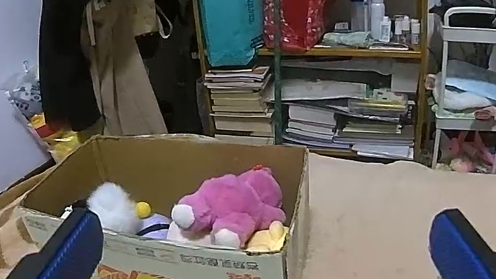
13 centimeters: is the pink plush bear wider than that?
no
